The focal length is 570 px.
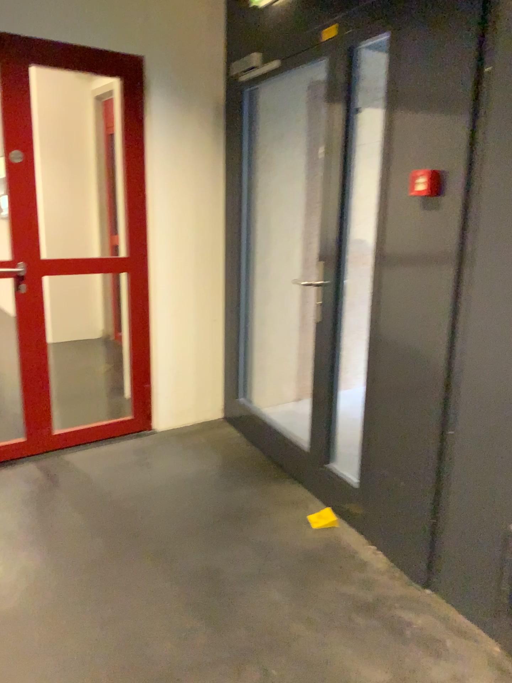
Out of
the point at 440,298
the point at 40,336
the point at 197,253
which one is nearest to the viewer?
the point at 440,298

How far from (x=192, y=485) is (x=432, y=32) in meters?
2.24

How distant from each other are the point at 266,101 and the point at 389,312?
191cm

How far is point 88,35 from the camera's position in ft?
9.45

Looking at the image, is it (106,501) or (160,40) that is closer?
(106,501)

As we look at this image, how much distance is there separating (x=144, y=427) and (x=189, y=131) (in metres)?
1.80

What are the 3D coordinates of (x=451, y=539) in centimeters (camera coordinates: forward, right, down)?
(207, 71, 73)

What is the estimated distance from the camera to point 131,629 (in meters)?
1.91

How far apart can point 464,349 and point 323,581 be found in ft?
3.39

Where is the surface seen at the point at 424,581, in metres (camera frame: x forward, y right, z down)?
(2.17, 0.64, 0.93)

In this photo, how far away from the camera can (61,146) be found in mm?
3043

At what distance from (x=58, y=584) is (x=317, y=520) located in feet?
3.70

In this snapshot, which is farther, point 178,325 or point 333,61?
point 178,325

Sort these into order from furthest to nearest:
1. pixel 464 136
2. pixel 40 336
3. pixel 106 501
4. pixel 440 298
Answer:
pixel 40 336 → pixel 106 501 → pixel 440 298 → pixel 464 136

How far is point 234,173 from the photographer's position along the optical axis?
3.46 metres

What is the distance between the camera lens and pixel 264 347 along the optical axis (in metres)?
3.81

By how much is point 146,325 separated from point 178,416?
0.61 meters

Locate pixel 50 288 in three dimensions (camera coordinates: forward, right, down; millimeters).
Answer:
(3020, -1098, -273)

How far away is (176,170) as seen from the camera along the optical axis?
3246 millimetres

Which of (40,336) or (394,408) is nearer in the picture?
(394,408)

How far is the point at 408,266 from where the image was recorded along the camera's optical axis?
213 cm

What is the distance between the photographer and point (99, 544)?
93.0 inches

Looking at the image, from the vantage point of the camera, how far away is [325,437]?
2795 mm
